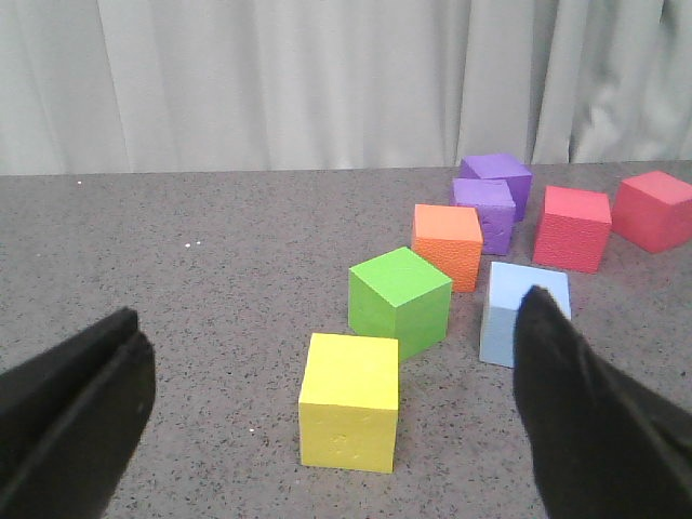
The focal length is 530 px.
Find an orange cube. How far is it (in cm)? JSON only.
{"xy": [448, 235], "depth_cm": 48.2}
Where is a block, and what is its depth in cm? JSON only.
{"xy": [349, 389], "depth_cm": 32.6}
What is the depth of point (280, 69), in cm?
67.0
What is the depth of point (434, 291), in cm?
41.3
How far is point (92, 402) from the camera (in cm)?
7.6
